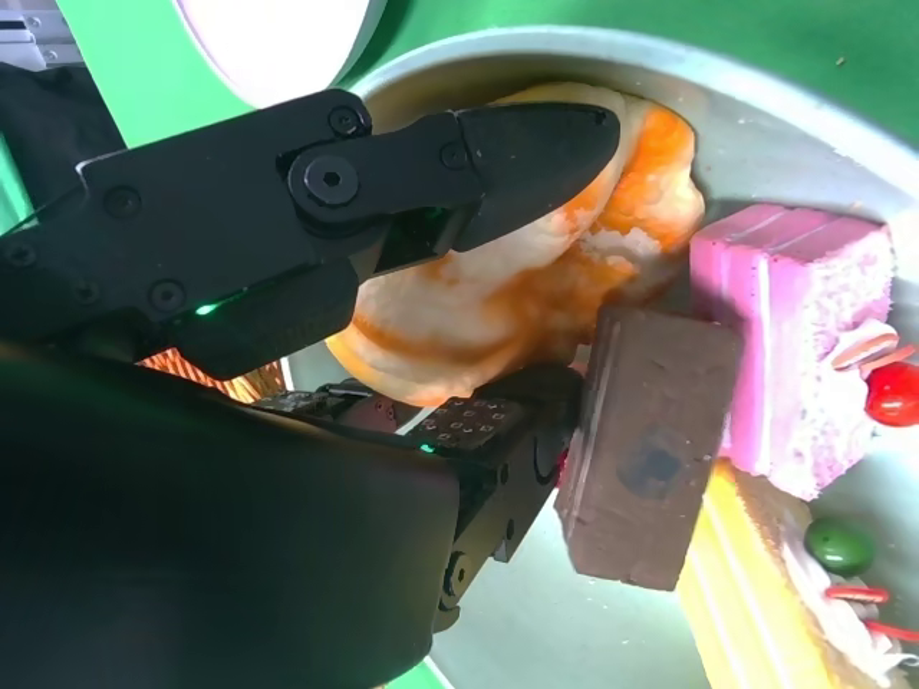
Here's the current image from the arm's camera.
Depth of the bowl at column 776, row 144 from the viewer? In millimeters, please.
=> Approximately 120 millimeters.
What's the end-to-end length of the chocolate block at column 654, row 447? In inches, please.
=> Approximately 2.5 inches.
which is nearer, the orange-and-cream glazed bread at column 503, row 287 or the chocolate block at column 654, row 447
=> The chocolate block.
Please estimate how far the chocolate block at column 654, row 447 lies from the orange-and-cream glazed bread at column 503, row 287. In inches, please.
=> Approximately 2.3 inches.
